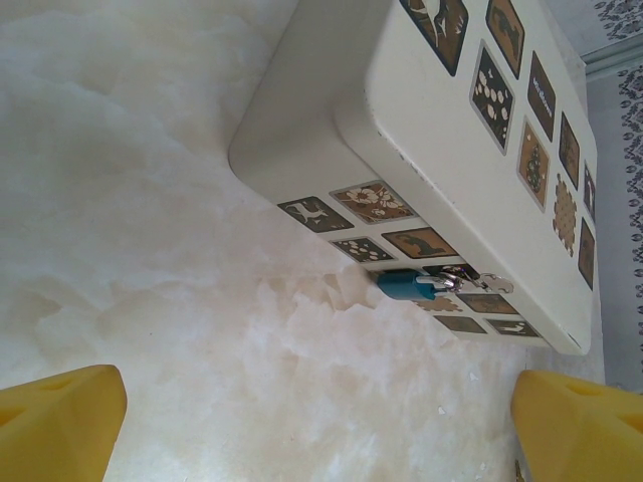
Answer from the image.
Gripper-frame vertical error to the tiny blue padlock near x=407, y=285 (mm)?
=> 42 millimetres down
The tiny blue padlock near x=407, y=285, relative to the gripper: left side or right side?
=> right
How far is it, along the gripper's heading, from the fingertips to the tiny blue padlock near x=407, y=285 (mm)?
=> 114 millimetres
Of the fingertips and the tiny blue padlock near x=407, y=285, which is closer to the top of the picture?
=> the tiny blue padlock near x=407, y=285
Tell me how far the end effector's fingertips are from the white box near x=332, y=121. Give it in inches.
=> 3.3 inches
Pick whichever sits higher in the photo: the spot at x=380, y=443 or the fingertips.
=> the fingertips
